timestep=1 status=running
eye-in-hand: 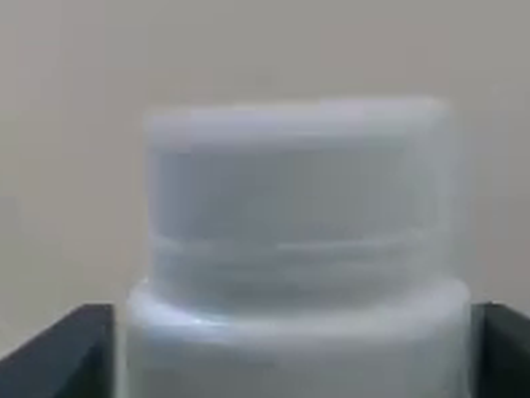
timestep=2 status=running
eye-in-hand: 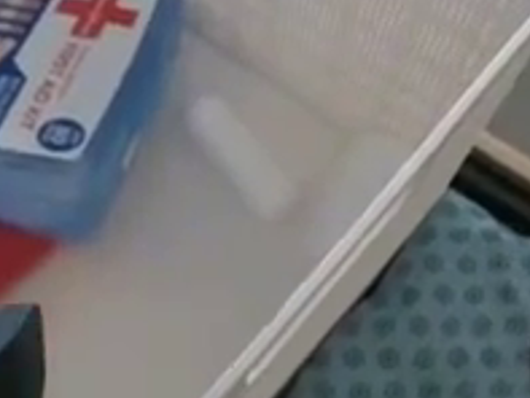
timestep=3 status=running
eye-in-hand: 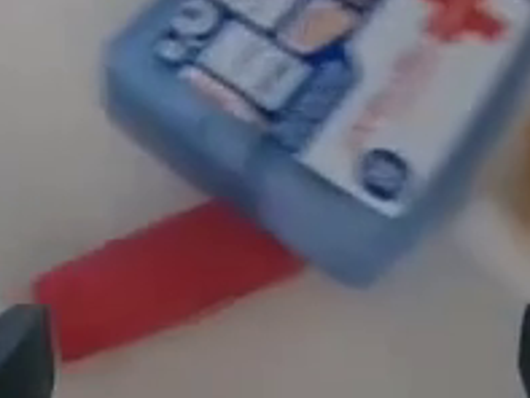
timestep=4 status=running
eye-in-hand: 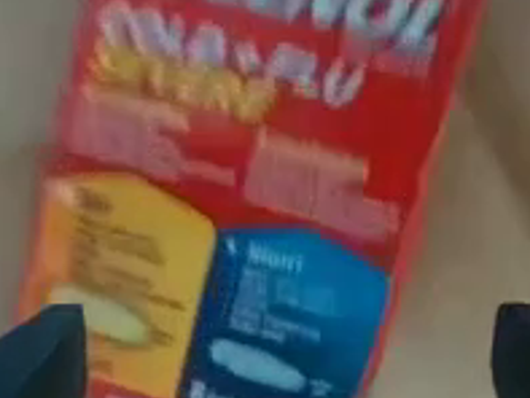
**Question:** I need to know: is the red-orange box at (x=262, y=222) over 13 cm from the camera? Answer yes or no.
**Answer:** Yes

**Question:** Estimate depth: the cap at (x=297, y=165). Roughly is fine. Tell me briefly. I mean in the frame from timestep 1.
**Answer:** I'd estimate 10 cm.

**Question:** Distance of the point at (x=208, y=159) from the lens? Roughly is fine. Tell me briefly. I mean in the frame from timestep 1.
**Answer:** Close to 10 cm.

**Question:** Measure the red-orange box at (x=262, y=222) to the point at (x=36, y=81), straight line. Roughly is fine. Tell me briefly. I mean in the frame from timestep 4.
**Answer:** I get 7 cm.

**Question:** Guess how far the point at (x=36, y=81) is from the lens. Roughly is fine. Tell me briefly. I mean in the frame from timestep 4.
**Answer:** About 20 cm from the camera.

